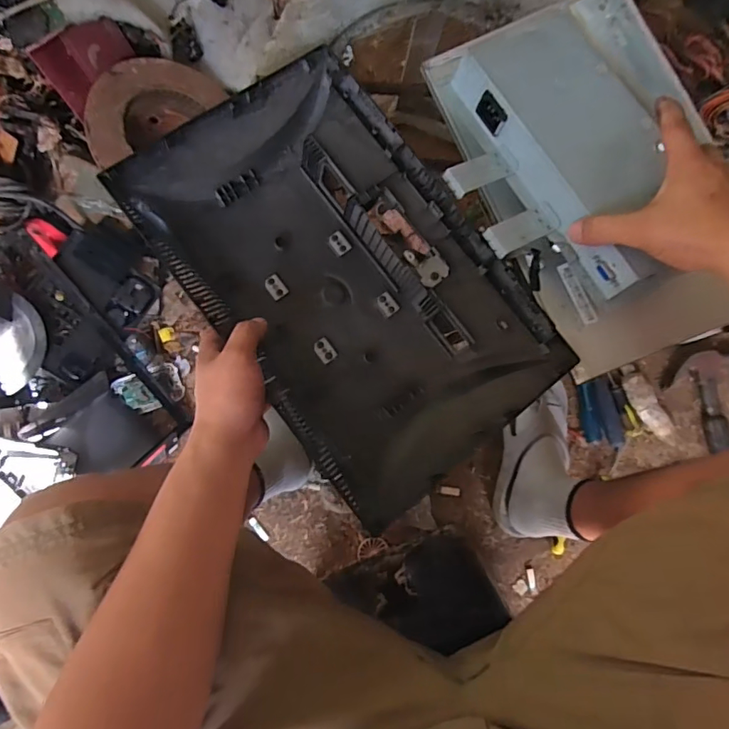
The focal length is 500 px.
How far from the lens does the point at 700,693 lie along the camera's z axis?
12.73 inches

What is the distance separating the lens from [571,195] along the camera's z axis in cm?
40.6

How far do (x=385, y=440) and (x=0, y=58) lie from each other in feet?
2.883

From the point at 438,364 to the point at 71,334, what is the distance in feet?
1.966

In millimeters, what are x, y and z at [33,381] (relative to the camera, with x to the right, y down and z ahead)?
(-486, 26, 727)

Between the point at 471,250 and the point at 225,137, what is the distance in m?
0.247

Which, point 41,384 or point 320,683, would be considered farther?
point 41,384

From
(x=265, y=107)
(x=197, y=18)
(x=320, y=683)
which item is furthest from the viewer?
(x=197, y=18)

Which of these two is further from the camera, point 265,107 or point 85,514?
point 265,107

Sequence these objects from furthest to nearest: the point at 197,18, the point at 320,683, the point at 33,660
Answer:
the point at 197,18 → the point at 320,683 → the point at 33,660

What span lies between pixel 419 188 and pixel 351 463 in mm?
263

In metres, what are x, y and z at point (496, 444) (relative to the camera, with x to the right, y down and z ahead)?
(0.216, 0.131, 0.813)

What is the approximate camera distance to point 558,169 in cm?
40.5

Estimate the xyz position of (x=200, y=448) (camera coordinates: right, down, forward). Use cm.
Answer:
(-11.5, 5.9, 34.8)

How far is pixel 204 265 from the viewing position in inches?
17.38

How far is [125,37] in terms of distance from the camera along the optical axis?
781mm

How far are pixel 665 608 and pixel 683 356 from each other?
0.572m

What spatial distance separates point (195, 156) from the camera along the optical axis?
0.445 m

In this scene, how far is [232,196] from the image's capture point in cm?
46.7

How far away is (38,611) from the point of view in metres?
0.314

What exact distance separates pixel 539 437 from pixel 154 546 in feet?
1.945

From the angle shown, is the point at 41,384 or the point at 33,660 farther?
the point at 41,384

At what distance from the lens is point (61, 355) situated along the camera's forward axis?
74.8 centimetres
